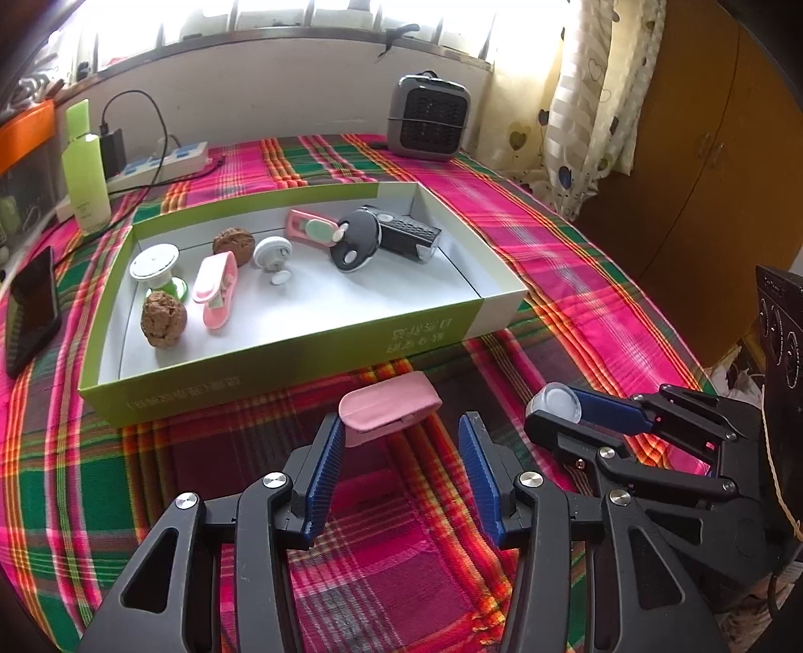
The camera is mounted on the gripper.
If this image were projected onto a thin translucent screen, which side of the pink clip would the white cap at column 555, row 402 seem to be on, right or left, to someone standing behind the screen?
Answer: Left
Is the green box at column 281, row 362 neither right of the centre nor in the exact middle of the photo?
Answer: Yes
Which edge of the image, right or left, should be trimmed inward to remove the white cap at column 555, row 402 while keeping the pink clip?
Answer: Right
